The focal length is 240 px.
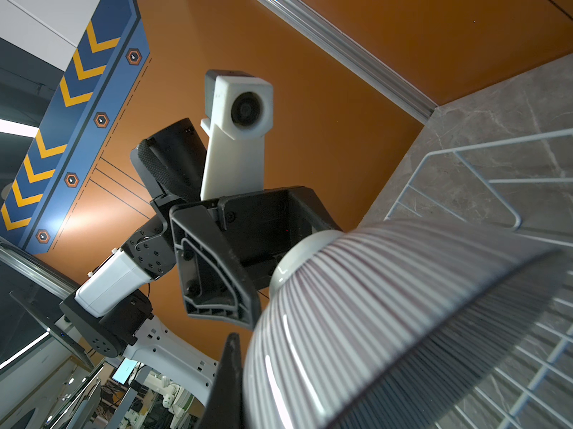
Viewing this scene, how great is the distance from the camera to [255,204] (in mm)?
171

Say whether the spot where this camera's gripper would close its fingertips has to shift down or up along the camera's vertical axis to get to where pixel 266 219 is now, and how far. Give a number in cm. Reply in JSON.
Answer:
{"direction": "up", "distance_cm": 4.5}

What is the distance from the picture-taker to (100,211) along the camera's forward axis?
0.689 m

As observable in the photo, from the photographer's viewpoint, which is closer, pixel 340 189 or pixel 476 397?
pixel 476 397

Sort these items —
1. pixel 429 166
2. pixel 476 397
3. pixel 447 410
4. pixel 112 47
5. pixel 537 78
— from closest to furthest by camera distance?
pixel 447 410 → pixel 476 397 → pixel 537 78 → pixel 429 166 → pixel 112 47

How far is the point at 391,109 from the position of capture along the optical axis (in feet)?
2.392

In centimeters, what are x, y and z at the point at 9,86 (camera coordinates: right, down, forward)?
(-275.0, -119.2, 207.1)

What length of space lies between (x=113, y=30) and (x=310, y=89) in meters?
0.580

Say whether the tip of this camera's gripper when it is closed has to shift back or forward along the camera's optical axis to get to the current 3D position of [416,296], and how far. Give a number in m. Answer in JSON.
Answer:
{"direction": "back", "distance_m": 0.044}

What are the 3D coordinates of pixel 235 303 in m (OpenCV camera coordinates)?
(-0.024, 0.039, 0.111)

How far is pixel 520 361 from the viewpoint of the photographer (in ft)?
0.803

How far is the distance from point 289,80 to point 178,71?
0.323m

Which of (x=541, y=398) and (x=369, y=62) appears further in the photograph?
(x=369, y=62)

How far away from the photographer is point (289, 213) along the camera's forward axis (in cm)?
18.5

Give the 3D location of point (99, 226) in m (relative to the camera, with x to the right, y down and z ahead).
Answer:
(-0.587, 0.035, 0.695)

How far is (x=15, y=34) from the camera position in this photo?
4.108 ft

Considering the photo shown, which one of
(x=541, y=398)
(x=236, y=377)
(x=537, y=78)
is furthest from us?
(x=537, y=78)

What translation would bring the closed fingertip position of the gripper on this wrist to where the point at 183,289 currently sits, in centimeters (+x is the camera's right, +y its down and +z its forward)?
(-5.2, -0.4, 4.8)

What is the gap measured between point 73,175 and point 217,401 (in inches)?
34.87

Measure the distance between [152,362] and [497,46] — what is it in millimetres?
823

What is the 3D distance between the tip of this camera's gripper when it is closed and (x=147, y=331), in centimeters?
42.3

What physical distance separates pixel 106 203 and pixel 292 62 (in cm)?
68.4

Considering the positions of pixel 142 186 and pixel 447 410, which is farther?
pixel 142 186

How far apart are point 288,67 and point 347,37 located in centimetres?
16.8

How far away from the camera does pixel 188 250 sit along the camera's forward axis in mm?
136

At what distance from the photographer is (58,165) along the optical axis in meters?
0.655

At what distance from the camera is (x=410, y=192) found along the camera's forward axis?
56.9 centimetres
